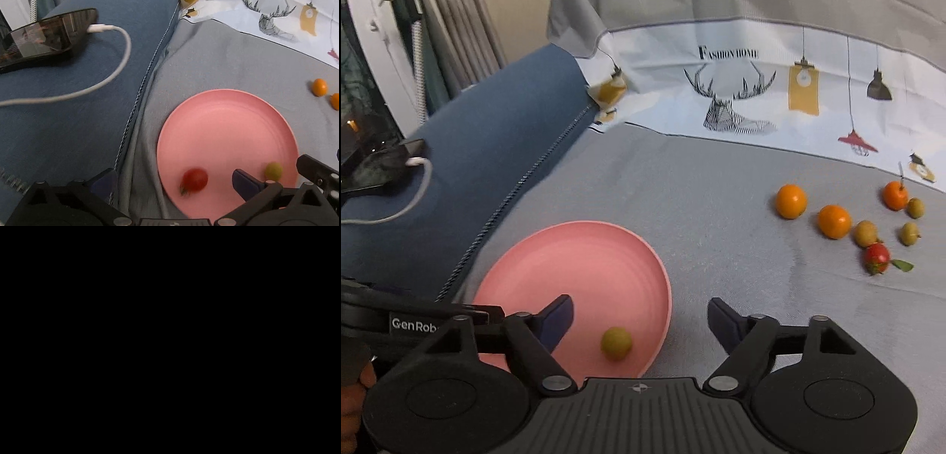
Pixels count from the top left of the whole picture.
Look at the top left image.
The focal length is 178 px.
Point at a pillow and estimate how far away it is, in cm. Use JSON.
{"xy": [73, 123], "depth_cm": 13.2}
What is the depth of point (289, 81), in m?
0.31
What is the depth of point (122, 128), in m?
0.21
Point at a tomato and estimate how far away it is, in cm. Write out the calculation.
Location: (195, 180)
Opposite edges: (180, 182), (208, 179)
Apparent size = sqrt((208 - 180)^2 + (182 - 179)^2) = 28 px
Physical size ≈ 3.3 cm
Depth = focal length * physical size / apparent size = 178 * 3.3 / 28 = 21.0 cm
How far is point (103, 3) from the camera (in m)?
0.19
